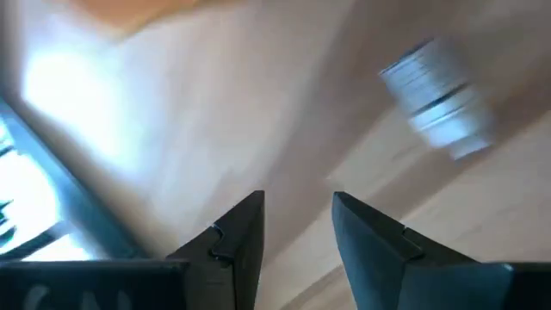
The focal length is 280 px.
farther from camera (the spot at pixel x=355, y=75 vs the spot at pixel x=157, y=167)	spot at pixel x=157, y=167
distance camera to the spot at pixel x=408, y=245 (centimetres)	6.5
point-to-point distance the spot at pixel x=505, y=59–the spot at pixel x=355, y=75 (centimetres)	5.5
